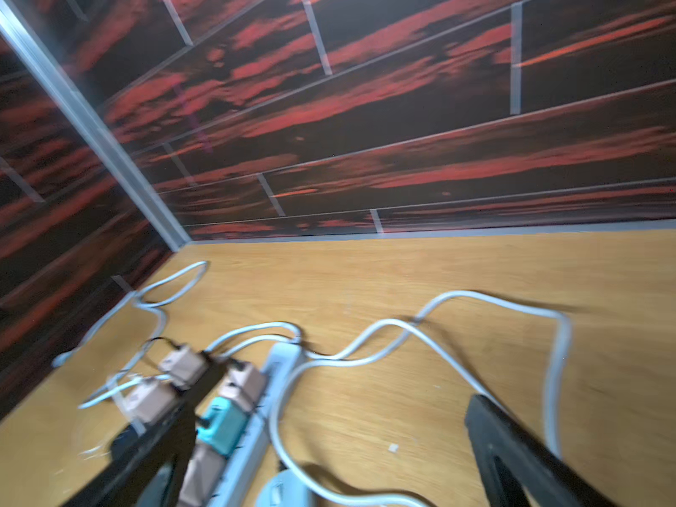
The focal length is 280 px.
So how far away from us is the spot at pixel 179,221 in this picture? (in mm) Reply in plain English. From the look of it, the spot at pixel 179,221 is 838 mm from the camera.
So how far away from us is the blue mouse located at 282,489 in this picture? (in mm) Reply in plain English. From the look of it, the blue mouse located at 282,489 is 268 mm from the camera.
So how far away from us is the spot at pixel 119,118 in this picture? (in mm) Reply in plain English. From the look of it, the spot at pixel 119,118 is 640 mm from the camera.
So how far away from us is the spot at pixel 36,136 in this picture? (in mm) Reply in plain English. From the look of it, the spot at pixel 36,136 is 616 mm from the camera.
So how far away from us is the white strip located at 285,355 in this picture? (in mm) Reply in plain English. From the look of it, the white strip located at 285,355 is 378 mm from the camera.
